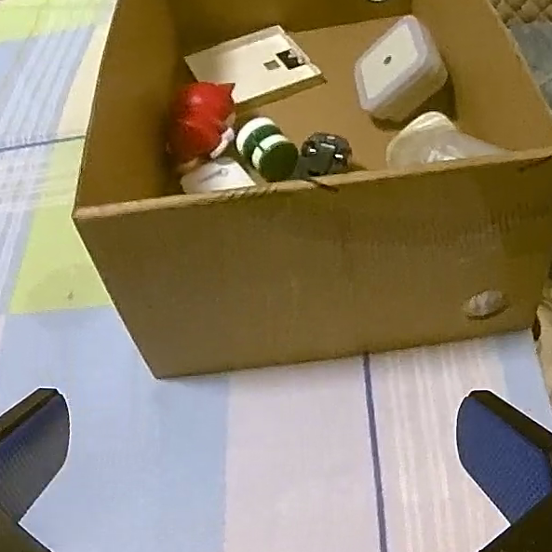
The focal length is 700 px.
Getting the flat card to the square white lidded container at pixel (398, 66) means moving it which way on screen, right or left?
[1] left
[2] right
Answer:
[2] right
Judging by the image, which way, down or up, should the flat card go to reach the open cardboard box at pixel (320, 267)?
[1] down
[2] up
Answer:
[1] down
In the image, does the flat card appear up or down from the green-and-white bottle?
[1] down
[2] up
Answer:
[2] up
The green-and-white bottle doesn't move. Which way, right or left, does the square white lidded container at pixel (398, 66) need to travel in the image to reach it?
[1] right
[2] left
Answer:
[2] left
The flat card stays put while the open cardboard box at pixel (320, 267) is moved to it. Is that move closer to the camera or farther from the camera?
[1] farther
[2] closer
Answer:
[1] farther
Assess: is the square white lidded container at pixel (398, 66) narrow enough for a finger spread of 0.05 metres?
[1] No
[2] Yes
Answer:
[1] No
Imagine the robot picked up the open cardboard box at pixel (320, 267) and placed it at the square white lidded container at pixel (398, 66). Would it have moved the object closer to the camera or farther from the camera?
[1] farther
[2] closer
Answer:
[1] farther
